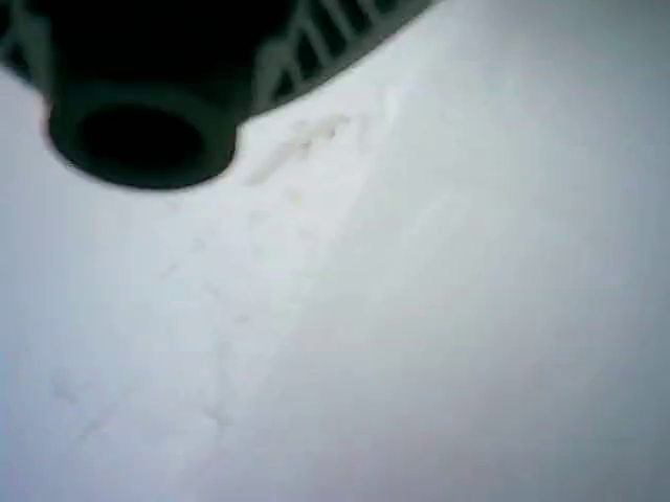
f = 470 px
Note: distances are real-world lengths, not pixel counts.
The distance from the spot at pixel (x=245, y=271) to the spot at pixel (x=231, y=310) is 1 inch.
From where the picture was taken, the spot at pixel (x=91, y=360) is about 10 inches away.
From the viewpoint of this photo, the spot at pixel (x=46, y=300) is 9 inches away.
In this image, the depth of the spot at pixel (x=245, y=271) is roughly 10 inches.
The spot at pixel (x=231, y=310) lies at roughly 10 inches from the camera.
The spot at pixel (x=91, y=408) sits 10 inches from the camera.
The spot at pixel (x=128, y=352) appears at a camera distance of 10 inches.
